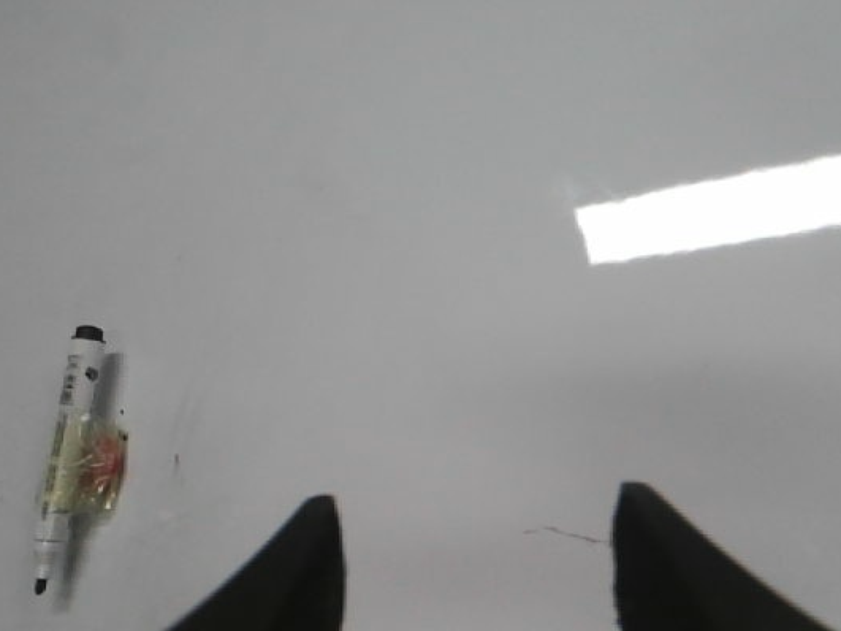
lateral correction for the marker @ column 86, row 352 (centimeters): 19.5 left
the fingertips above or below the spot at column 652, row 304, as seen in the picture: below
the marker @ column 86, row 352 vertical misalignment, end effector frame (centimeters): 7.6 down
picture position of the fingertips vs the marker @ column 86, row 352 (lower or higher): lower
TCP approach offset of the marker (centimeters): 27.1
